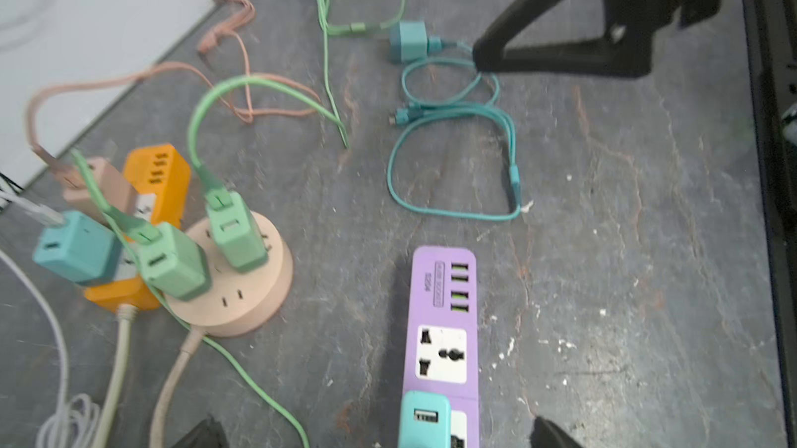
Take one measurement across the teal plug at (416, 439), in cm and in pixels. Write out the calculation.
True span ≈ 2.6 cm
Opposite edges: (398, 439), (450, 441)
Span in pixels = √((450 - 398)² + (441 - 439)²) = 52 px
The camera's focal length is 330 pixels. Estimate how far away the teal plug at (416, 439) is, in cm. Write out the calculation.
Depth = focal length · true span / span in pixels = 330 · 2.6 / 52 = 16.5 cm
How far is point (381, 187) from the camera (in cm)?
33.7
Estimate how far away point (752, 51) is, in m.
0.384
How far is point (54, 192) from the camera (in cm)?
37.0
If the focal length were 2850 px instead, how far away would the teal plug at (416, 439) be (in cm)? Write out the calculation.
Depth = focal length · true span / span in pixels = 2850 · 2.6 / 52 = 142.5 cm
